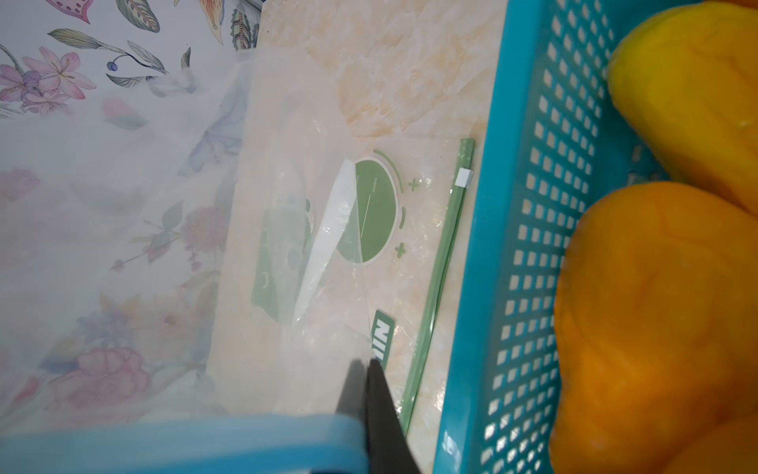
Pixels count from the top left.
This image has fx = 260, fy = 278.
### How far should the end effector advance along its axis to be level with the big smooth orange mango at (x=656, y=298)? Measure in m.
0.019 meters

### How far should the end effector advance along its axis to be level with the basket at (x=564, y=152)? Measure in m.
0.073 meters

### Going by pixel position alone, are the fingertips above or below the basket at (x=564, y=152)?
below

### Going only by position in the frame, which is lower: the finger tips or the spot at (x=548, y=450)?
the spot at (x=548, y=450)

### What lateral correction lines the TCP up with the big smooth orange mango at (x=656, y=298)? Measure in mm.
right by 110 millimeters

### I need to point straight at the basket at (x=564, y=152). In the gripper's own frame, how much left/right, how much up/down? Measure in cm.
right by 9.7 centimeters, up by 6.0 centimeters

